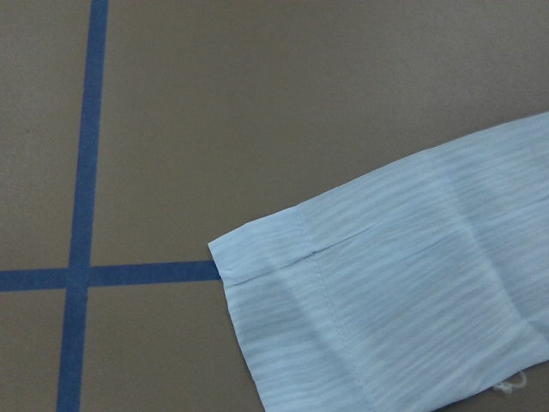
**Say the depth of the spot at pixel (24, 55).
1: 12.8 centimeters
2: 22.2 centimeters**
2: 22.2 centimeters

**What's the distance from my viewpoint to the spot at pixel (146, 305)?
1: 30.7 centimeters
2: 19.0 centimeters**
2: 19.0 centimeters

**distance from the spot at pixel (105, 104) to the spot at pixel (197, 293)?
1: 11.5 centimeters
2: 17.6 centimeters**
1: 11.5 centimeters

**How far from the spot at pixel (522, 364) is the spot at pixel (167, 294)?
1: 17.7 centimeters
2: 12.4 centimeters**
1: 17.7 centimeters

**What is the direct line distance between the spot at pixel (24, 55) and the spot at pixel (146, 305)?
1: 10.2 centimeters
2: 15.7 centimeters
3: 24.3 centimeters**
2: 15.7 centimeters

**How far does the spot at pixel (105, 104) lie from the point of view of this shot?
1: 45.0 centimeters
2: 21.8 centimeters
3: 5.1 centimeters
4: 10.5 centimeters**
2: 21.8 centimeters

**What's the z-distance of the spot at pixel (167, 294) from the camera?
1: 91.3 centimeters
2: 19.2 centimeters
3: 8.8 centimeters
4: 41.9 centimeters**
2: 19.2 centimeters

